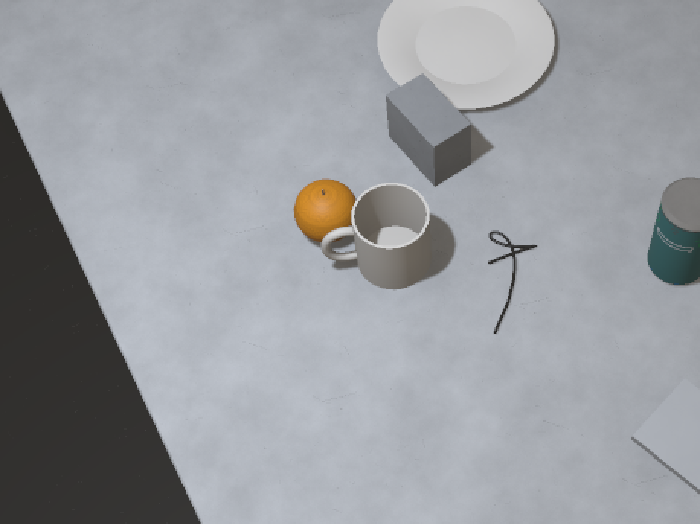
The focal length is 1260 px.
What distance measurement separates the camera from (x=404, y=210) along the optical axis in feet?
4.557

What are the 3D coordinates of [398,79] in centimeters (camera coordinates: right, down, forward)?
(5.9, -21.9, 151.3)

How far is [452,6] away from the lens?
1.580m

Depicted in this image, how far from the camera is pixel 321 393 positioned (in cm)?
132.9

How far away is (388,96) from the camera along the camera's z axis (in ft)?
4.661

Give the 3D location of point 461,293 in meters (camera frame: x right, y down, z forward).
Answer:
(0.122, 0.034, 1.377)

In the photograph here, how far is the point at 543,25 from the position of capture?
1541 millimetres

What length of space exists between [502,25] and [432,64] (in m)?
0.107

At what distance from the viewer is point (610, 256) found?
138.5 cm

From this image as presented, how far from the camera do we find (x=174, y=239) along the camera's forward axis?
4.724 ft

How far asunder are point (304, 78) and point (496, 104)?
0.239 metres

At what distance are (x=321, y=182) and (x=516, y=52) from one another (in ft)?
1.064

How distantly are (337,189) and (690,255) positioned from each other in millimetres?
387

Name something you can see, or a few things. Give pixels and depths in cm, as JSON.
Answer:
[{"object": "plate", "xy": [467, 37], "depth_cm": 155.4}, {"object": "tile", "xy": [691, 436], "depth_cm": 126.1}, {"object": "can", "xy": [685, 230], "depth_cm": 126.2}]

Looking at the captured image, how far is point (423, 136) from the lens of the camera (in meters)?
1.391
